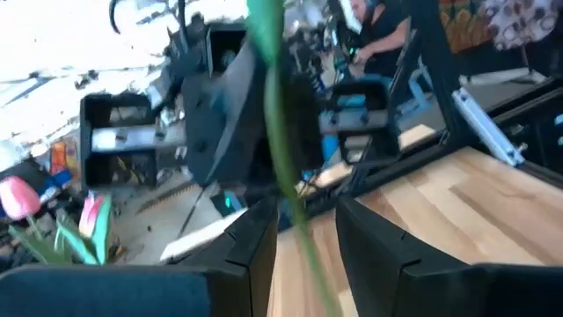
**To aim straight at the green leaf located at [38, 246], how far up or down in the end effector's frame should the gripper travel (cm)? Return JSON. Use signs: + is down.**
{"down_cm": 14.5}

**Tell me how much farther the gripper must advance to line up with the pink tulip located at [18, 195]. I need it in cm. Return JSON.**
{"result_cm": 20.3}

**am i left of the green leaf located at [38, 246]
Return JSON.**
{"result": false}

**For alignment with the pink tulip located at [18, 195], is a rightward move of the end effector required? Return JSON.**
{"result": false}

